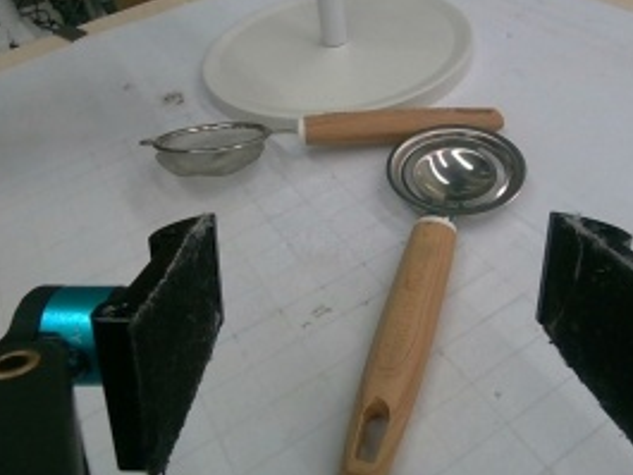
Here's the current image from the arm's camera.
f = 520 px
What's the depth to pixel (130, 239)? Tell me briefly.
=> Pixel (130, 239) lies at roughly 11.5 inches from the camera.
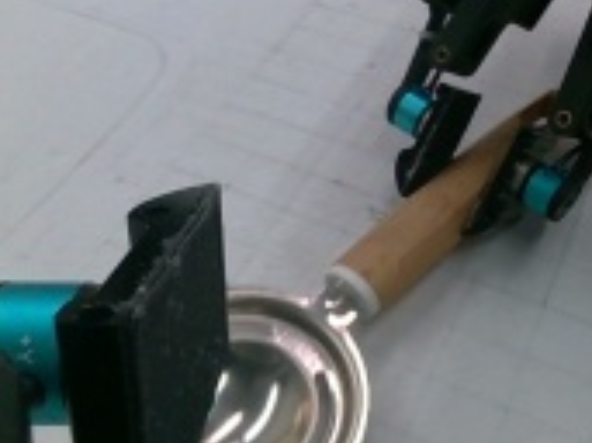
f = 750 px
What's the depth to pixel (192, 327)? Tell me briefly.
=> Pixel (192, 327) lies at roughly 3.5 inches from the camera.
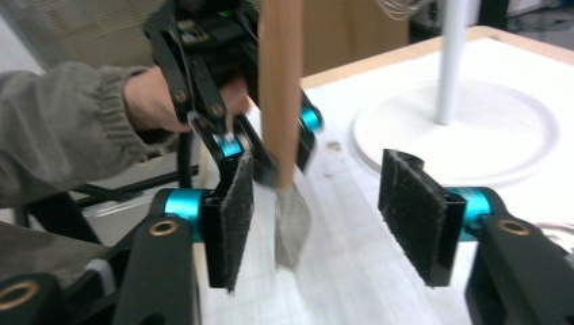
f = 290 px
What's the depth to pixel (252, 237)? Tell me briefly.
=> Pixel (252, 237) lies at roughly 11.4 inches from the camera.
